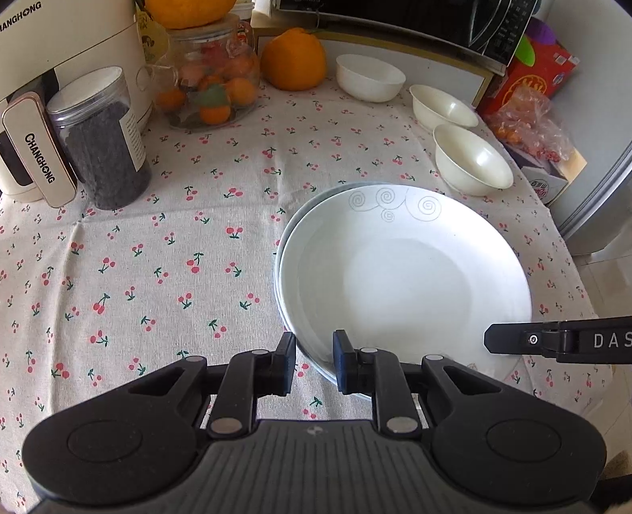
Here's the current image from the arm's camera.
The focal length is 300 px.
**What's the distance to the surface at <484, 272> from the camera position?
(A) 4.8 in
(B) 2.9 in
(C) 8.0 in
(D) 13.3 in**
(C)

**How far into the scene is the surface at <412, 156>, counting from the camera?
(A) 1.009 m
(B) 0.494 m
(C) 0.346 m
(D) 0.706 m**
(C)

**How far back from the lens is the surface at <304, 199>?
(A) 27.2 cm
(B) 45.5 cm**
(A)

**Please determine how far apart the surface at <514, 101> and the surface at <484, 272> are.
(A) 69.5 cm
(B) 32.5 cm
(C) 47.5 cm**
(A)

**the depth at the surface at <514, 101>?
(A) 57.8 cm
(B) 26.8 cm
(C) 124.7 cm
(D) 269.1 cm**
(A)

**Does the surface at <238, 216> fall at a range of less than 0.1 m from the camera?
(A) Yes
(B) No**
(B)

